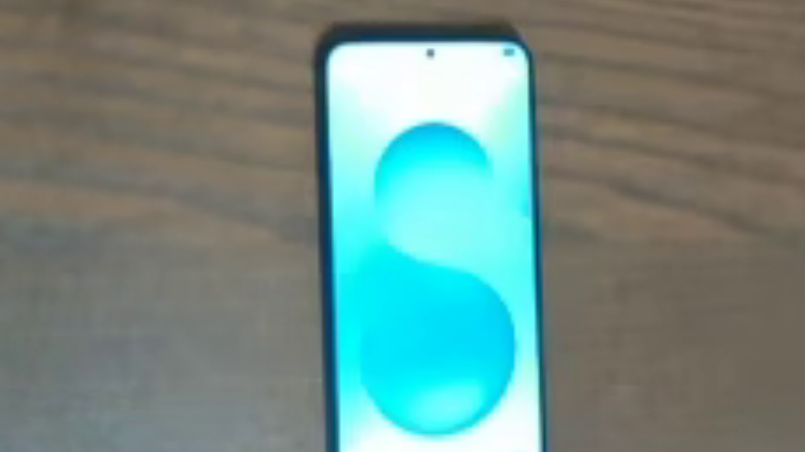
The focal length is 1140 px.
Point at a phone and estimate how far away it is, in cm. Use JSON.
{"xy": [435, 362], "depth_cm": 37.1}
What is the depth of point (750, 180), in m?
0.43
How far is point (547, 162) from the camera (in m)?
0.40
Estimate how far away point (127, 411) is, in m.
0.34
